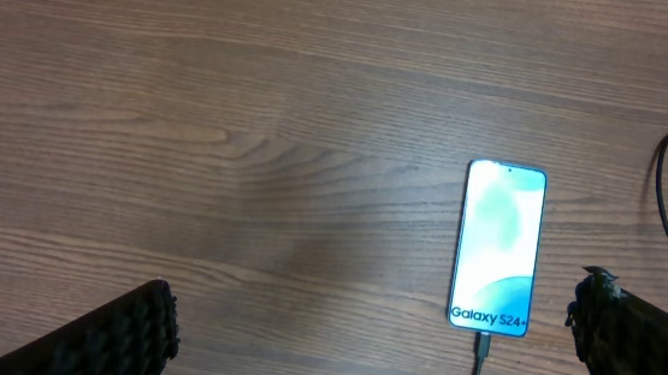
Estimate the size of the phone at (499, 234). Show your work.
Real span ≈ 15.7 cm
Edge pixels: (486, 331), (510, 165)
Span in the image = sqrt((510 - 486)^2 + (331 - 165)^2) = 168 px
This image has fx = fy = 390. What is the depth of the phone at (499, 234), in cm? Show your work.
Distance = focal length * real span / span in the image = 390 * 15.7 / 168 = 36.4 cm
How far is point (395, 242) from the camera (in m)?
0.37
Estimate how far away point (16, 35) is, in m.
0.38
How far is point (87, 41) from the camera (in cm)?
37.7
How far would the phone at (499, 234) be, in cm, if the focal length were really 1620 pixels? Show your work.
Distance = focal length * real span / span in the image = 1620 * 15.7 / 168 = 151.4 cm
